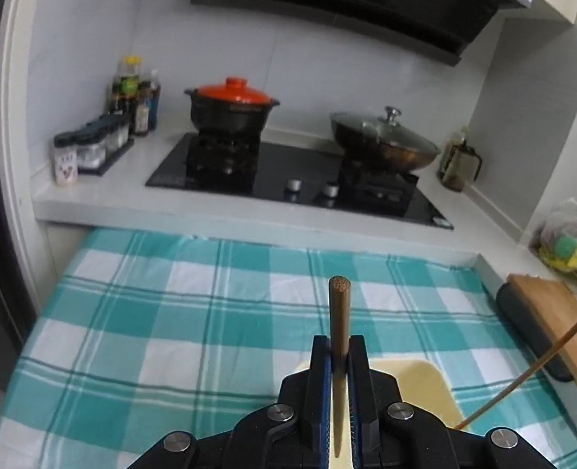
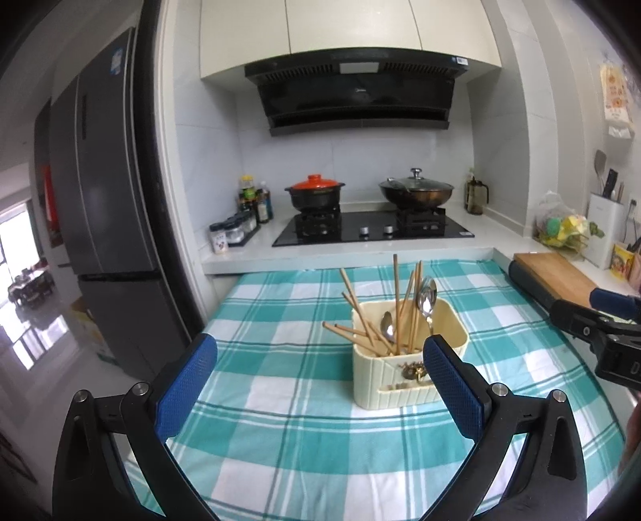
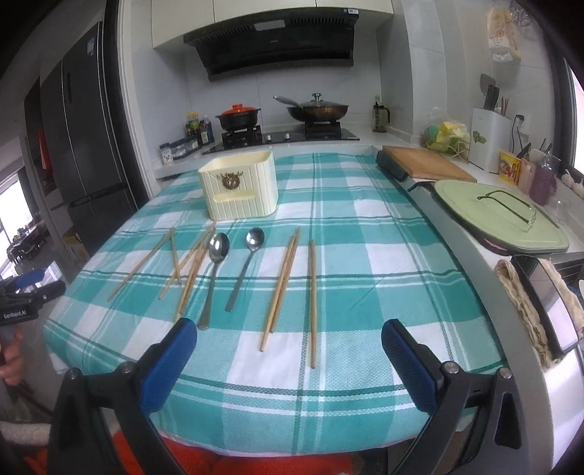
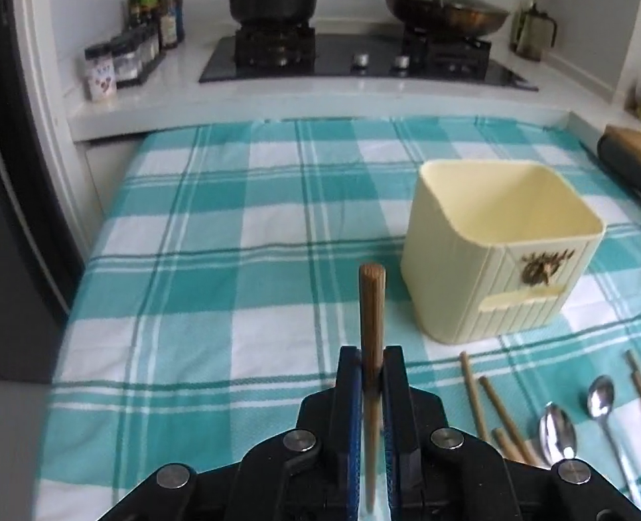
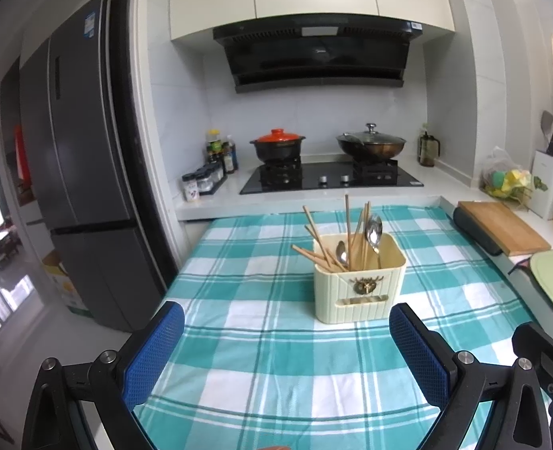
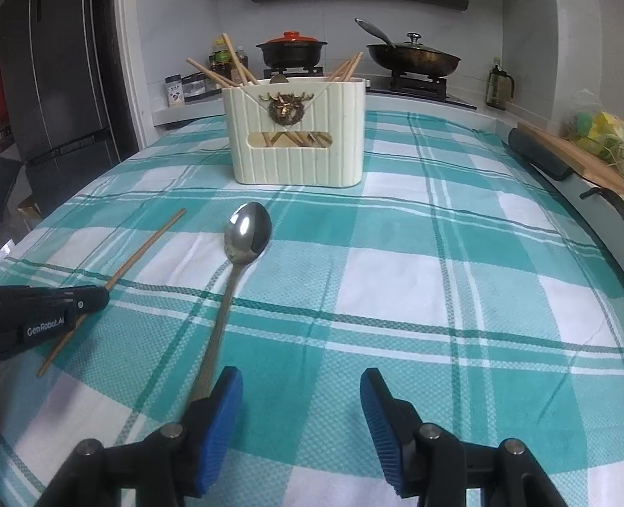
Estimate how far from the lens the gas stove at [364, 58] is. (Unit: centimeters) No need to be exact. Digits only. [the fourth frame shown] 77
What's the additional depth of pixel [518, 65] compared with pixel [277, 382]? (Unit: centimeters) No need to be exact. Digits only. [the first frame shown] 43
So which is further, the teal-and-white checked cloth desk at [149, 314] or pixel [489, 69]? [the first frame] pixel [489, 69]
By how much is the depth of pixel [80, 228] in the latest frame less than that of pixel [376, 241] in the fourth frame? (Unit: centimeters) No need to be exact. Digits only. 16
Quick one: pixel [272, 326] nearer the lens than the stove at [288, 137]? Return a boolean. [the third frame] True
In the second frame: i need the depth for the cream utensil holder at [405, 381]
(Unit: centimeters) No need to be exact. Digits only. 30
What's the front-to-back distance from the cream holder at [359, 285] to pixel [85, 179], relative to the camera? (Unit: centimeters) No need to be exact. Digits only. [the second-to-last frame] 45
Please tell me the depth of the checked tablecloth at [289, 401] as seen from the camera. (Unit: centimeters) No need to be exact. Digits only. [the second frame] 36
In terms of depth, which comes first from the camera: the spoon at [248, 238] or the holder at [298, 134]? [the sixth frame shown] spoon
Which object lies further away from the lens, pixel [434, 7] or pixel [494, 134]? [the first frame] pixel [494, 134]
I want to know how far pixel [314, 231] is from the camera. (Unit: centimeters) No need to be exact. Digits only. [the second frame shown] 95
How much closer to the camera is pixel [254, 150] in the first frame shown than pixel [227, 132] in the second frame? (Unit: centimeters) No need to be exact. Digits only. 14
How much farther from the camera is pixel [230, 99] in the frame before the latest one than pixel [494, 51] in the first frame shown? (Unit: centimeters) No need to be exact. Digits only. 27
